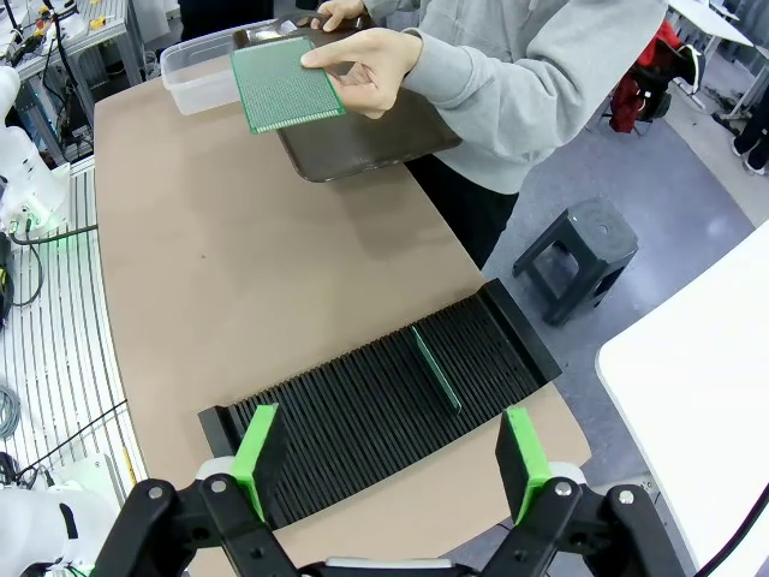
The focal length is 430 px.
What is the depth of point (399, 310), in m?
0.667
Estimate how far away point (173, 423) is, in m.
0.550
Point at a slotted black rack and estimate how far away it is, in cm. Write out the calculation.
Pixel: (367, 414)
Endpoints: (358, 349), (410, 464)
Size in pixels = sqrt((410 - 358)^2 + (464 - 349)^2) = 126 px
Physical size ≈ 17.7 cm
Depth = focal length * physical size / size in pixels = 430 * 17.7 / 126 = 60.4 cm
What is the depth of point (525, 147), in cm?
53.1
